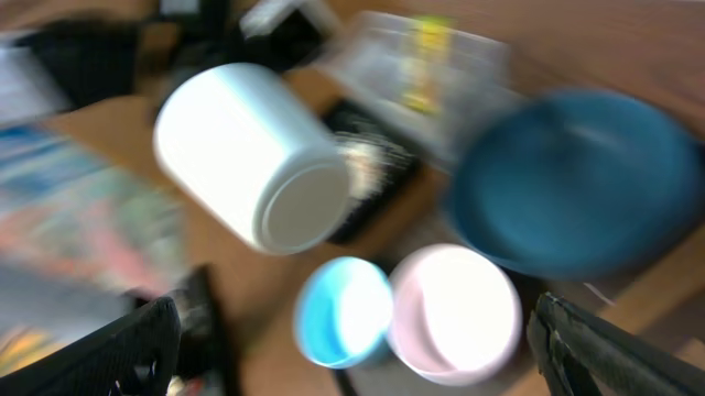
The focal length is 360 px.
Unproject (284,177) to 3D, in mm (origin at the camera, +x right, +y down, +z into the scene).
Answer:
(-25, -7, 139)

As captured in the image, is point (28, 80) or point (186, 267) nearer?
point (28, 80)

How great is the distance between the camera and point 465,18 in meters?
0.640

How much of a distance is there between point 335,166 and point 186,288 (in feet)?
1.951

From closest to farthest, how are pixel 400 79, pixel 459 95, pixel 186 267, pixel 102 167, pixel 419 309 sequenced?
pixel 419 309 → pixel 459 95 → pixel 400 79 → pixel 186 267 → pixel 102 167

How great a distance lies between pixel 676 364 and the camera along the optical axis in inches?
2.40

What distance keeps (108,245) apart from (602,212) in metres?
1.081

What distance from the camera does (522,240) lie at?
360 millimetres

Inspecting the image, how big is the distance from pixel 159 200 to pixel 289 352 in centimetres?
69.1

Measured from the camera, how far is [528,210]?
0.374 meters

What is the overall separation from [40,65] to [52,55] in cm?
1.1

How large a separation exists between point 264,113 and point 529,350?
29.8cm

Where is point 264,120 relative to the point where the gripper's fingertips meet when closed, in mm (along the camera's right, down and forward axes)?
(-36, -67, 57)

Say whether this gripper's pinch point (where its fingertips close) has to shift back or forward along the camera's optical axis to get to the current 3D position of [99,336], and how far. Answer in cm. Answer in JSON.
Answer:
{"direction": "back", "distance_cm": 2.2}

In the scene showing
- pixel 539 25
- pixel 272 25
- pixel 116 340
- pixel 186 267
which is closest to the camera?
pixel 116 340

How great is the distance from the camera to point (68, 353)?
0.212 ft

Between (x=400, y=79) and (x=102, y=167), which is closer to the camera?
(x=400, y=79)

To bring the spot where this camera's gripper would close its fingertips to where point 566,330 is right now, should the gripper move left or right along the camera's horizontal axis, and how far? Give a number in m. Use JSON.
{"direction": "right", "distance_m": 0.049}

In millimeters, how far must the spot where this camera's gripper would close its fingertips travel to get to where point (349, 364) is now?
315

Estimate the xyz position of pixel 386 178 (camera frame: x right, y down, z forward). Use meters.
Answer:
(0.054, -0.026, 0.525)

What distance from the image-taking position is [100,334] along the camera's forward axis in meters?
0.072

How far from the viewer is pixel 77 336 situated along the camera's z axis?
38.1 cm

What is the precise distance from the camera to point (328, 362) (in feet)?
1.280

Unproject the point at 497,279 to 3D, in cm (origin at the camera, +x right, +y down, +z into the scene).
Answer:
(13.0, 7.4, 31.3)

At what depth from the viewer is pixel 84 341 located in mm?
69

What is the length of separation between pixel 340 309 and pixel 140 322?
38.3cm

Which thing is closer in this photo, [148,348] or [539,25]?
[148,348]
